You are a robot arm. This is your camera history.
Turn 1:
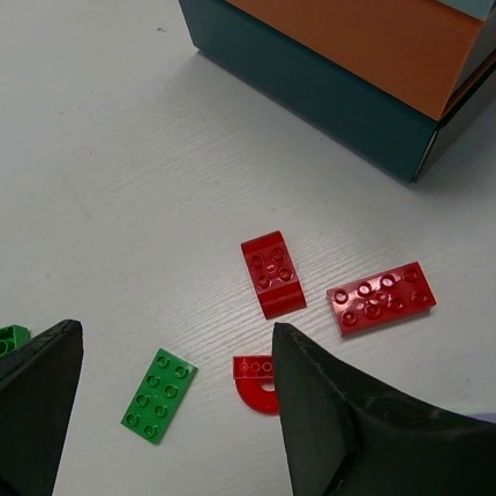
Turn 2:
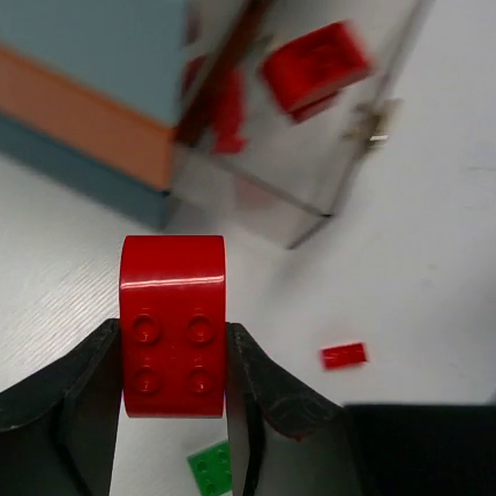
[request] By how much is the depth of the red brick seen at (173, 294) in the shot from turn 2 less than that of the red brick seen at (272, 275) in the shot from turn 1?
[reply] 19.5 cm
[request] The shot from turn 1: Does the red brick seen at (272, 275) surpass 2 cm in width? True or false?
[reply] true
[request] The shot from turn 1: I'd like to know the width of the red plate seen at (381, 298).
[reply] around 3.4 cm
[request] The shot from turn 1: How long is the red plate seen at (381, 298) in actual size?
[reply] around 6.5 cm
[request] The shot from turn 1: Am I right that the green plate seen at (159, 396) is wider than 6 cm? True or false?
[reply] false
